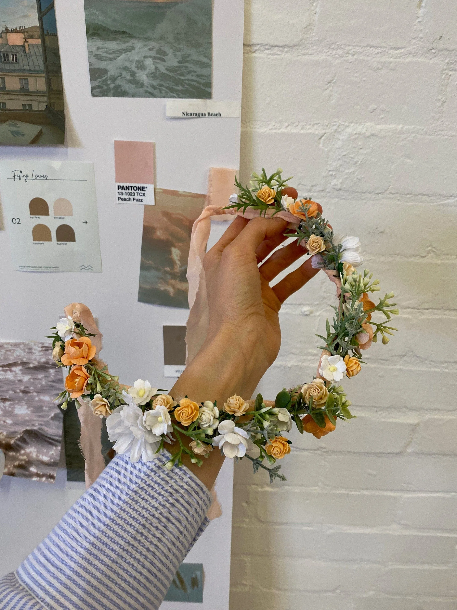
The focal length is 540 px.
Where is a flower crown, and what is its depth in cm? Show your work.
Position in the image: (239, 416)
Edges: (113, 440), (376, 279)
Span in pixels = √((376 − 113)² + (440 − 279)²) = 308 px
Physical span ≈ 26.2 cm
Distance from the camera = focal length × physical span / span in pixels = 540 × 26.2 / 308 = 45.9 cm
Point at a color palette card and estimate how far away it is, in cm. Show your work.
Position in the image: (134, 172)
Edges: (132, 141), (137, 203)
Span in pixels = √((137 − 132)² + (203 − 141)²) = 62 px
Physical span ≈ 6.6 cm
Distance from the camera = focal length × physical span / span in pixels = 540 × 6.6 / 62 = 57.5 cm
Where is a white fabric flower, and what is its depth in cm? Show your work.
Position in the image: (131, 432)
Edges: (117, 407), (148, 461)
Span in pixels = √((148 − 117)² + (461 − 407)²) = 62 px
Physical span ≈ 5.0 cm
Distance from the camera = focal length × physical span / span in pixels = 540 × 5.0 / 62 = 43.5 cm
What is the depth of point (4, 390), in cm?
65.3
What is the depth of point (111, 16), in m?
0.523
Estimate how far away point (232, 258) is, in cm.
49.7
